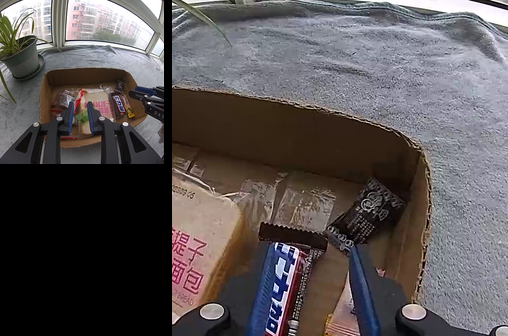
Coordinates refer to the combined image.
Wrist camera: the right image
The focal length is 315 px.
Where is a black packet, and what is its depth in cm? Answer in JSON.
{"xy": [366, 218], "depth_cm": 19.6}
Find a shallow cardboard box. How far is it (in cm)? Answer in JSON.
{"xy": [256, 116], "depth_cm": 20.0}
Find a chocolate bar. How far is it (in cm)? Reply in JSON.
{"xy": [284, 294], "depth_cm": 16.2}
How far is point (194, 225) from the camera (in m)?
0.170
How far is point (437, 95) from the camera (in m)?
0.272
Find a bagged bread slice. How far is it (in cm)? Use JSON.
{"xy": [185, 238], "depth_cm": 16.7}
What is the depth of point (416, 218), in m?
0.160
